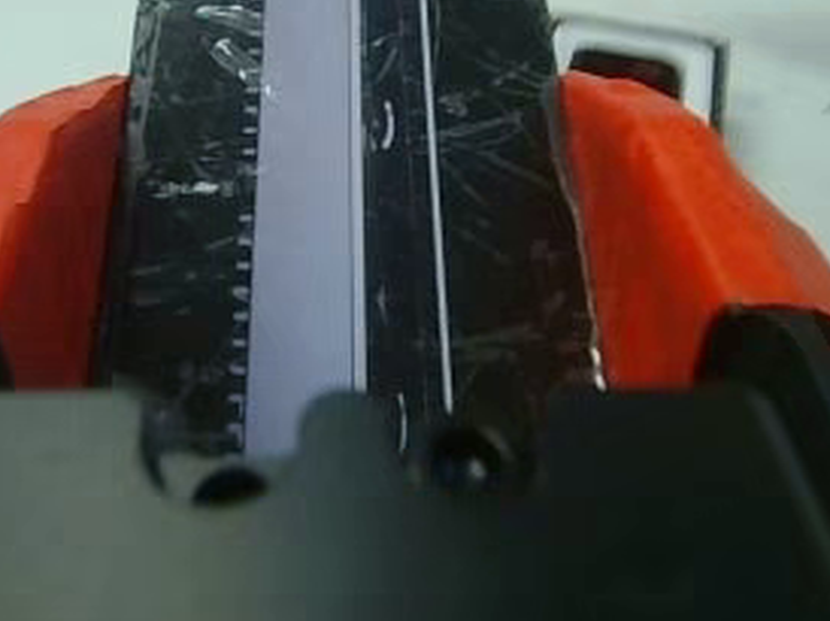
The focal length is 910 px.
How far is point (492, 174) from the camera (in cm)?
11.2
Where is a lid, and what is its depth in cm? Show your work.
Location: (343, 128)
Endpoints: (128, 125), (543, 134)
Apparent size = √((543 - 128)² + (134 - 125)²) = 415 px
Actual size ≈ 5.3 cm
Distance = focal length · actual size / apparent size = 910 · 5.3 / 415 = 11.6 cm
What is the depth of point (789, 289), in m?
0.08
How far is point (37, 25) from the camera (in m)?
0.30
